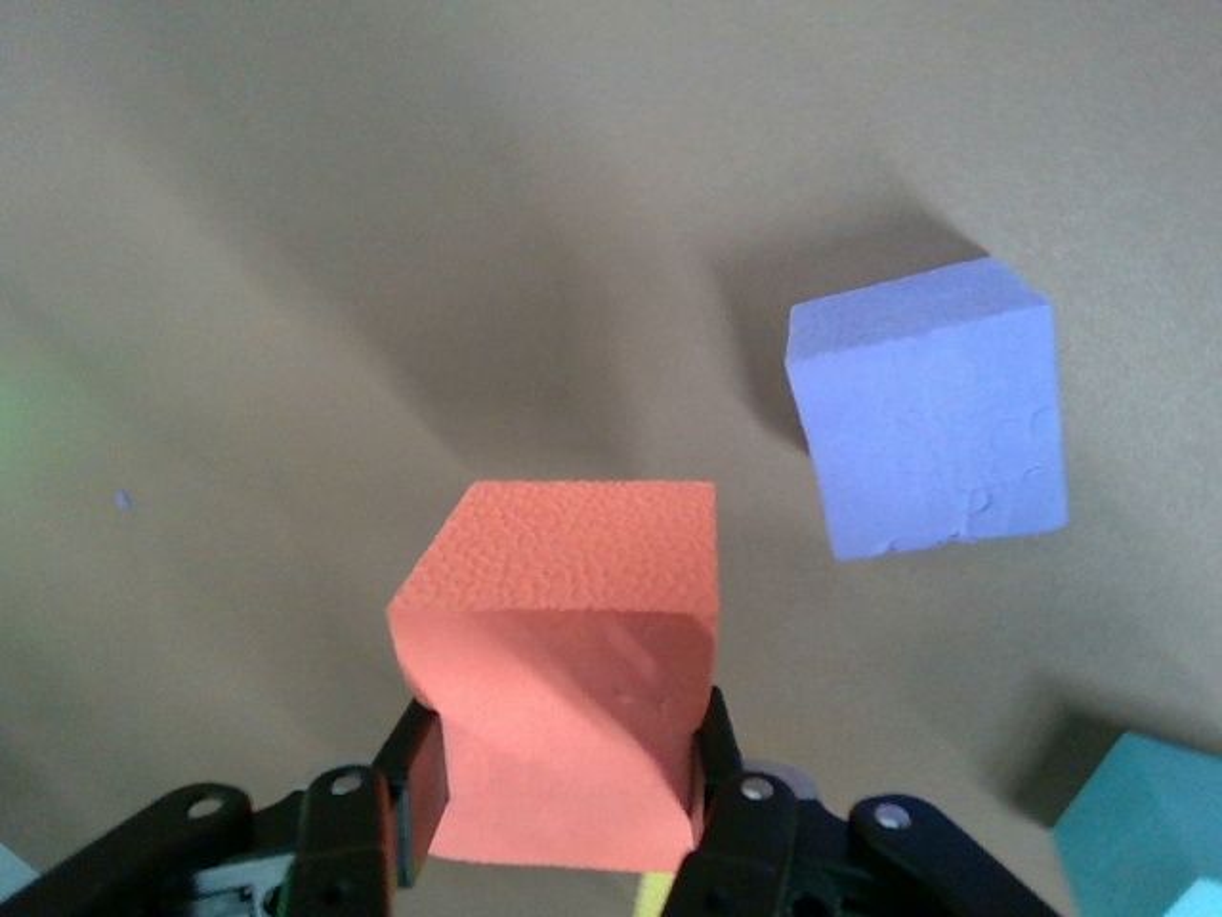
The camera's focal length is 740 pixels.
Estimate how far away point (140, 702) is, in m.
0.404
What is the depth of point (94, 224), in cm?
27.7
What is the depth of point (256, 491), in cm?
31.7
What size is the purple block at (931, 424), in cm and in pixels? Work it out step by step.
Actual size ≈ 7.5 cm
Edges: (911, 278), (948, 541)
Apparent size = √((948 − 911)² + (541 − 278)²) = 266 px
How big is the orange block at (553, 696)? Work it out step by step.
Actual size ≈ 7.8 cm
Edges: (553, 484), (553, 864)
Apparent size = 864 − 484 = 380 px
